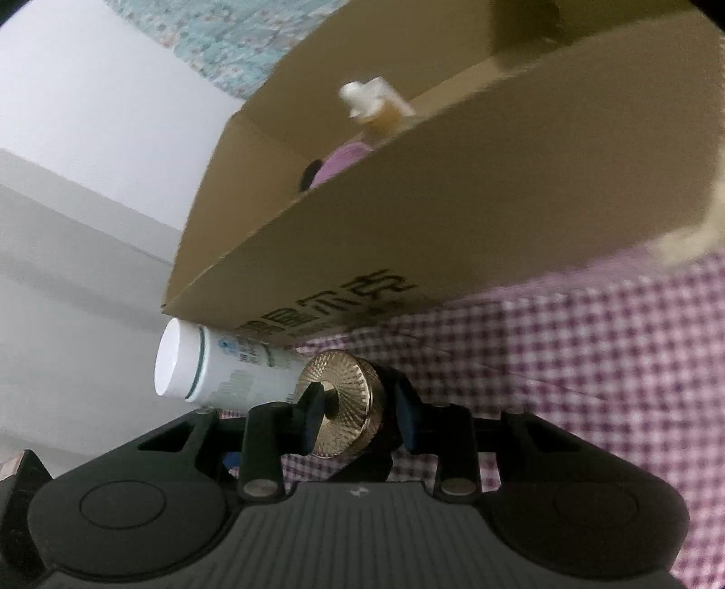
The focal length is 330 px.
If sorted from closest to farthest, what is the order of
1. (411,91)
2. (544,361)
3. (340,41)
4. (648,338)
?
(648,338) → (544,361) → (340,41) → (411,91)

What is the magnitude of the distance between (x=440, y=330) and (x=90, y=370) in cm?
107.9

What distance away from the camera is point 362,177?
0.313 feet

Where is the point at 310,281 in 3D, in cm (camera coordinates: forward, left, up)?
(16.1, 2.4, 1.3)

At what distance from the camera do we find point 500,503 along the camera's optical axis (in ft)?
0.163

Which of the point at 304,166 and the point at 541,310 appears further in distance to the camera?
the point at 304,166

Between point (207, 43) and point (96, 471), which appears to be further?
point (207, 43)

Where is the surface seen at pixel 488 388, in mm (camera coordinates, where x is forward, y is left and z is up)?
(152, -60, -37)

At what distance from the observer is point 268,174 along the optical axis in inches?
12.51

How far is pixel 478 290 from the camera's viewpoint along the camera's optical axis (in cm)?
16.8

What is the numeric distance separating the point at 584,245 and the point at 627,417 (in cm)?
7.5

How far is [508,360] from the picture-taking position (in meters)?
0.149

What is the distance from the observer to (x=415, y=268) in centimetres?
14.8

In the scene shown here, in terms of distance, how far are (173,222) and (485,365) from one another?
0.808m

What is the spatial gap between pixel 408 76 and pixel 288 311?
0.738 ft

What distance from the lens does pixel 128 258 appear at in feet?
2.930

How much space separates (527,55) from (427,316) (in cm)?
22.6

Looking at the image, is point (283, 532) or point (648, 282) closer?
point (283, 532)

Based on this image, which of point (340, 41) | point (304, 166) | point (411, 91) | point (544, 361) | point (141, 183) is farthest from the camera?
point (141, 183)

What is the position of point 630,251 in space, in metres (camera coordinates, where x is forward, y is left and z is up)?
(0.118, -0.123, 0.026)

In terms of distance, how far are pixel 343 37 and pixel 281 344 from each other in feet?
0.847

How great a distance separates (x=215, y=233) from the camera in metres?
0.263

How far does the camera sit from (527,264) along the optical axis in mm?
140
